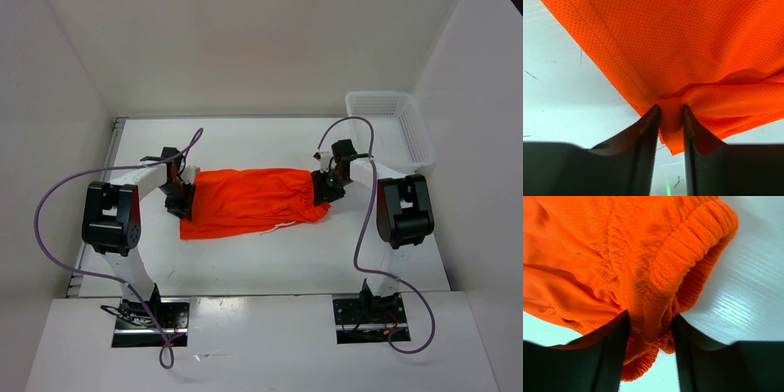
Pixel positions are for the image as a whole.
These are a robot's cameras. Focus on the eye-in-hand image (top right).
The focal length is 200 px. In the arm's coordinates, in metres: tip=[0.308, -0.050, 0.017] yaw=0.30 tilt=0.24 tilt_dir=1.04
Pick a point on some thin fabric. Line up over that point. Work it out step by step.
Thin fabric: pixel (719, 38)
Where the gripper would land: (670, 108)
Offset right in the image ~ 0.029 m
Offset up in the image ~ 0.056 m
Image right, in the arm's axes = (cos(yaw), sin(yaw)) = (cos(0.30), sin(0.30)) = (0.955, 0.296)
Image up, in the arm's axes = (-sin(yaw), cos(yaw)) = (-0.296, 0.955)
Move = offset right * image right + offset up * image up = 0.029 * (0.955, 0.296) + 0.056 * (-0.296, 0.955) = (0.011, 0.062) m
Target = tip + move = (0.308, -0.050) + (0.011, 0.062) = (0.319, 0.012) m
Length of the move = sqrt(0.011**2 + 0.062**2) = 0.063 m
Lined up already (within 0.02 m)? 0.063 >= 0.02, so no
